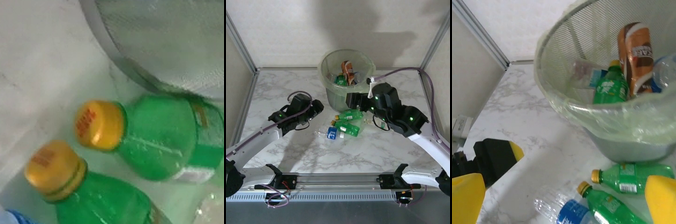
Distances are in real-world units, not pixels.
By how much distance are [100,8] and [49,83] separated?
5.8 centimetres

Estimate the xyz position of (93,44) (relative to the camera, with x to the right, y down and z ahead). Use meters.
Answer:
(-0.013, -0.047, 0.309)

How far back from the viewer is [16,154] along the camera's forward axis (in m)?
0.277

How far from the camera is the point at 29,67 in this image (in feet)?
0.915

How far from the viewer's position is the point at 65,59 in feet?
0.970

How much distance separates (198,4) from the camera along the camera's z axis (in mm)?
226

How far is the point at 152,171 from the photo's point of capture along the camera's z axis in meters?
0.295

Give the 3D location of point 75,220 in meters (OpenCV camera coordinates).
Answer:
(-0.021, 0.061, 0.261)

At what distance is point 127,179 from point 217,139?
74 millimetres

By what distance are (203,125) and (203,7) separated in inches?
3.66

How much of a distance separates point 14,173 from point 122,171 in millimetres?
86

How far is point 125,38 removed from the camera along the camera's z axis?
0.289 metres

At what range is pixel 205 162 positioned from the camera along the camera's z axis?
0.299 meters

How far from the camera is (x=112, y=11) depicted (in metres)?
0.281

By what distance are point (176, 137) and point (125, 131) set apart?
0.114 ft

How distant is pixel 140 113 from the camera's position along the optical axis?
28.5cm

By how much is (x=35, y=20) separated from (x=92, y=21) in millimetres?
42

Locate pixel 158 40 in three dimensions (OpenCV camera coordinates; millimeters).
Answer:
(27, -42, 268)
